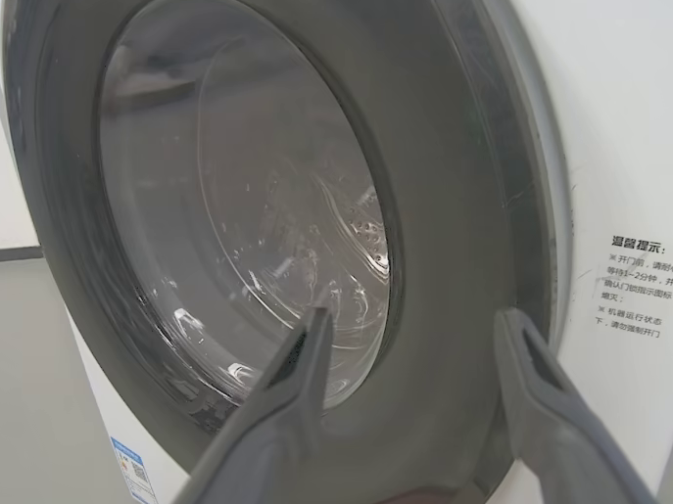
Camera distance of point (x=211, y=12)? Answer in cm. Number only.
27.3

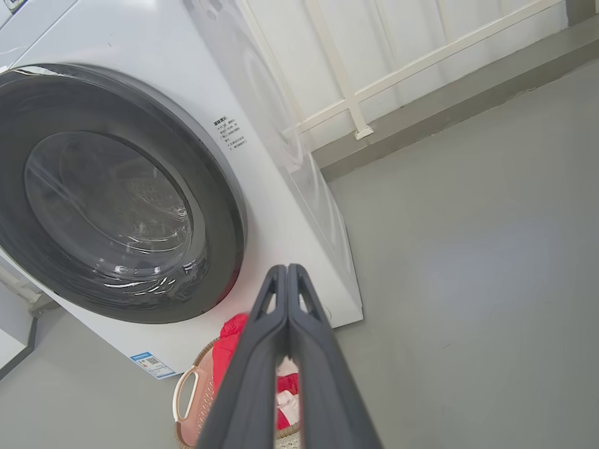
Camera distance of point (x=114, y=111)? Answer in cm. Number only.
35.6

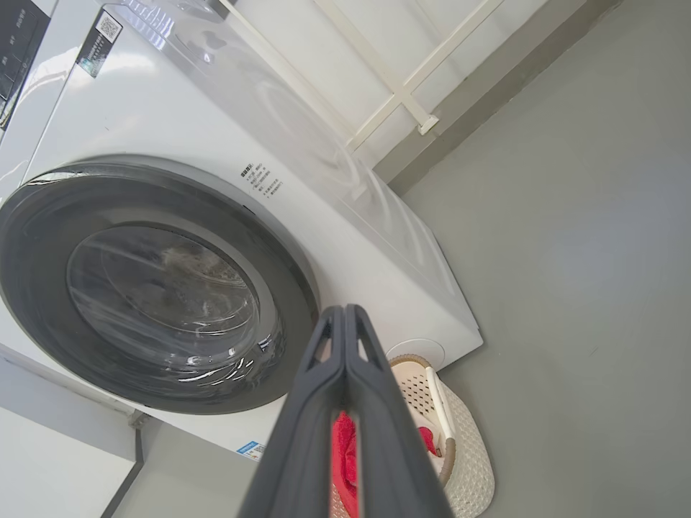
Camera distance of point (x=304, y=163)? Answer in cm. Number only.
45.5

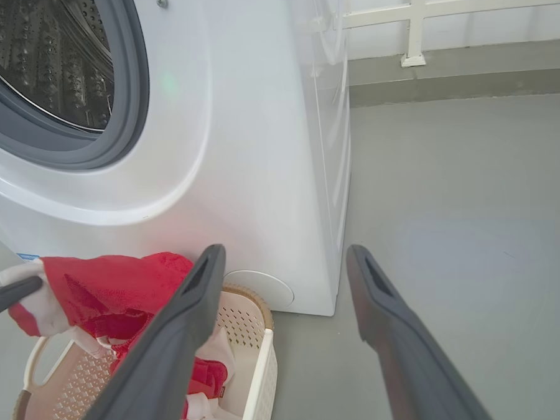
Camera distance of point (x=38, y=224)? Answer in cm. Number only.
41.7

